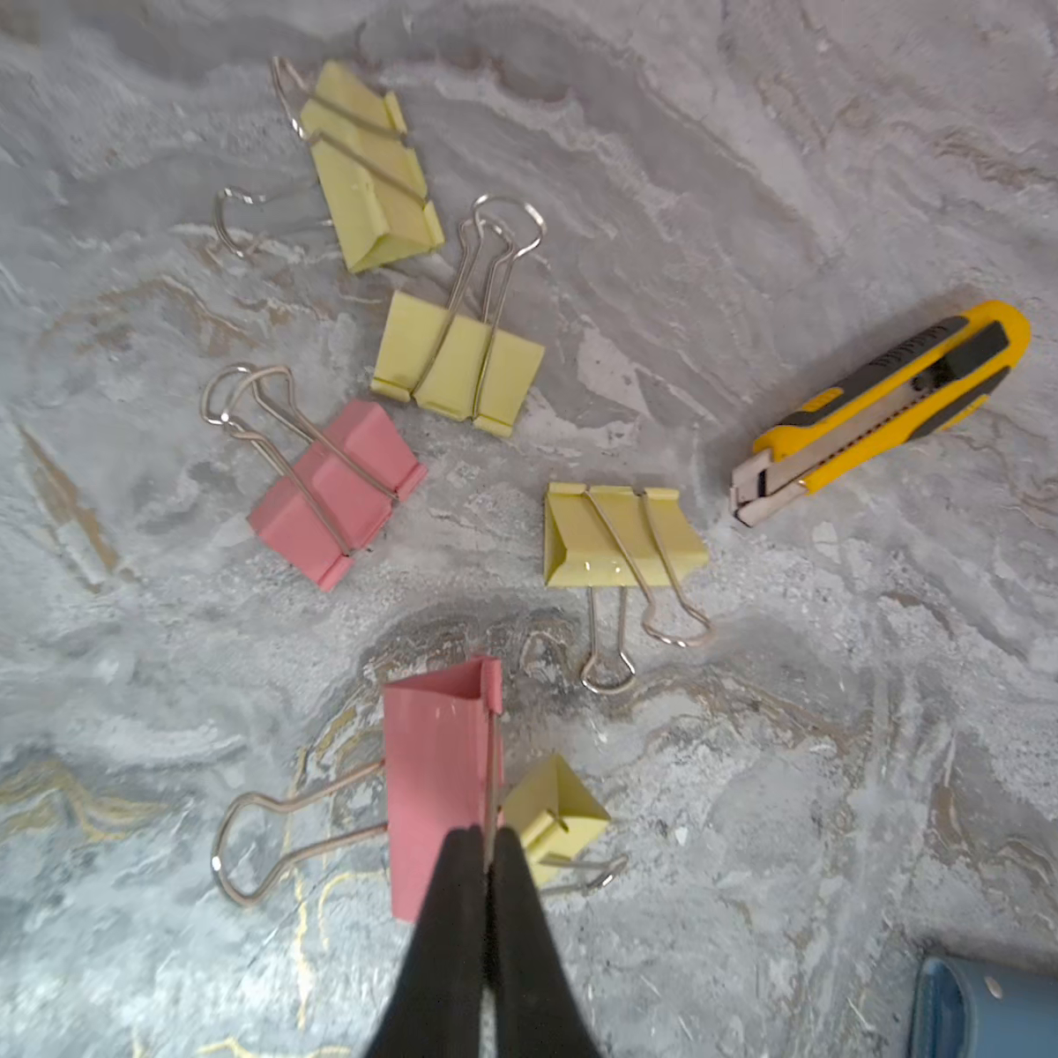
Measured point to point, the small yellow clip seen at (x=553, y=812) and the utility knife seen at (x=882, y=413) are 19.1cm apart.
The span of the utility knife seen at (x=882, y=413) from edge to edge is 3.3cm.
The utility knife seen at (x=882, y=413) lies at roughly 23.3cm from the camera.
